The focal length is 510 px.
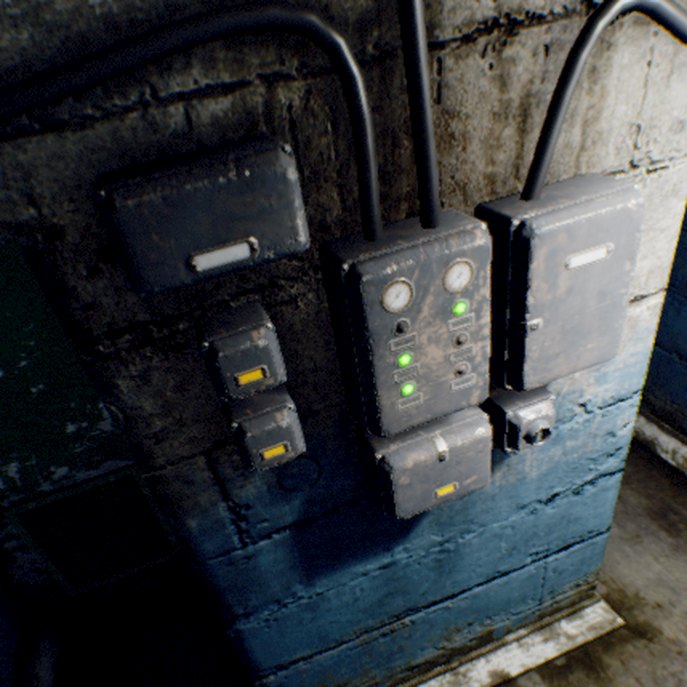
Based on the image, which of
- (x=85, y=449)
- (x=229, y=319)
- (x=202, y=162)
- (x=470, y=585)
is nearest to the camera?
(x=202, y=162)

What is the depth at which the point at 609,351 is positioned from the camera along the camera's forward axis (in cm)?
120

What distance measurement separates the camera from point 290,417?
1032mm

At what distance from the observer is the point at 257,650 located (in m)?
1.51

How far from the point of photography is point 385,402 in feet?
3.38

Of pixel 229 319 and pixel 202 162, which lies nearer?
pixel 202 162

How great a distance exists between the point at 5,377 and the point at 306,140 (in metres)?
1.65

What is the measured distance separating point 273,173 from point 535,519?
4.84 ft

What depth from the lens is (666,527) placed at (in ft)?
8.37

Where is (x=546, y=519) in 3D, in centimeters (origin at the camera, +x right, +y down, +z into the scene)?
(70, 62, 173)

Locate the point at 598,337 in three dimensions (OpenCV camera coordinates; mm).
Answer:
(566, -8, 1161)

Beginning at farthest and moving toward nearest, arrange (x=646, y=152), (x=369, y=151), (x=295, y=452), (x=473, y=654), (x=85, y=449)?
1. (x=85, y=449)
2. (x=473, y=654)
3. (x=646, y=152)
4. (x=295, y=452)
5. (x=369, y=151)

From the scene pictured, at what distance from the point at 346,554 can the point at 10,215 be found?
3.84ft

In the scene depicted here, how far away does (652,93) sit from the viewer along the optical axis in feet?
3.74

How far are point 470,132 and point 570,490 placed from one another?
1237 mm

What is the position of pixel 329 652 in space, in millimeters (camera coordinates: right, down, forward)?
(-50, 1065, 1650)

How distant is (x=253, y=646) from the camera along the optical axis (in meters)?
1.50

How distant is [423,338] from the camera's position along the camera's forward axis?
1.00 meters

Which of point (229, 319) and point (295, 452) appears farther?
point (295, 452)

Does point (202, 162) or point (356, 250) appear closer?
point (202, 162)

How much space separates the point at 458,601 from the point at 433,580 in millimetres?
211

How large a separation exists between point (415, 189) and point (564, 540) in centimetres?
146

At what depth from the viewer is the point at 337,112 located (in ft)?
3.05
